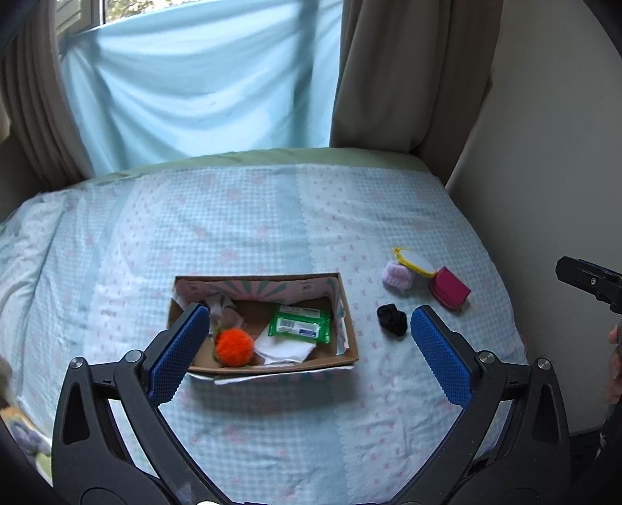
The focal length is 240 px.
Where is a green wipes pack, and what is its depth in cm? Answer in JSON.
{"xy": [303, 323], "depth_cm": 44.3}
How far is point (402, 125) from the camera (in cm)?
78.6
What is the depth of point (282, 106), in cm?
91.0
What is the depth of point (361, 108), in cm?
75.3
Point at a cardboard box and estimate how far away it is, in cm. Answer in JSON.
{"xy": [255, 297], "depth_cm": 46.7}
